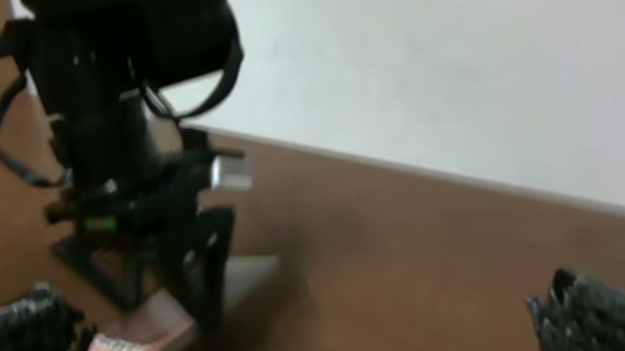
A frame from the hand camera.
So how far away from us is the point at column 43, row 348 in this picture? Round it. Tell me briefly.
3 inches or so.
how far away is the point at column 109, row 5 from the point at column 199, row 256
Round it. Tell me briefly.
~6 inches
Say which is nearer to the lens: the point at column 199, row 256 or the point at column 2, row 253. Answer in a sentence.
The point at column 199, row 256 is nearer.
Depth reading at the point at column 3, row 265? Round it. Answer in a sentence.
The point at column 3, row 265 sits about 18 inches away.
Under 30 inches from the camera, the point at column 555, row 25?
Yes
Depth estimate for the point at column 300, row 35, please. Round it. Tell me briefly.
26 inches, roughly.
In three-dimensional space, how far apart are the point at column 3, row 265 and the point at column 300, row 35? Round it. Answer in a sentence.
I'd say 18 inches.
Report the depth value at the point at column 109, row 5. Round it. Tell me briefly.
Close to 10 inches.
